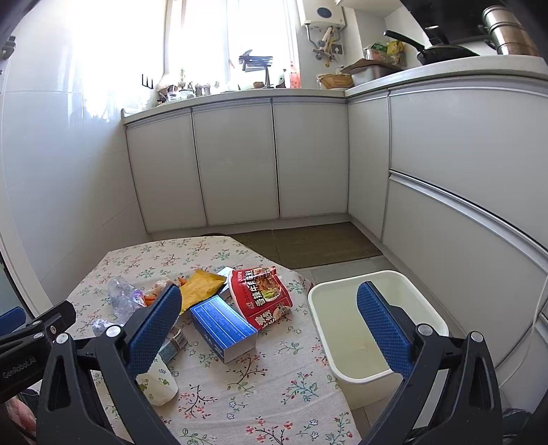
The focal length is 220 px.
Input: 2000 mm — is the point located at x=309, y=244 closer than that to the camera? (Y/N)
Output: Y
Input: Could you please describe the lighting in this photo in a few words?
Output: Bright daylight from the window
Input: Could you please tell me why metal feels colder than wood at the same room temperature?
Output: Metal conducts heat away from your skin faster than wood does.
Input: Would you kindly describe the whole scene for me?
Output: A speckled surface holds a cluster of packaged items, with an empty white bin beside it and black gripper fingers in the foreground. Behind them are pale cabinet-like panels topped by a counter, with a pan and pots on the right. A bright window and a white wall are in the background.
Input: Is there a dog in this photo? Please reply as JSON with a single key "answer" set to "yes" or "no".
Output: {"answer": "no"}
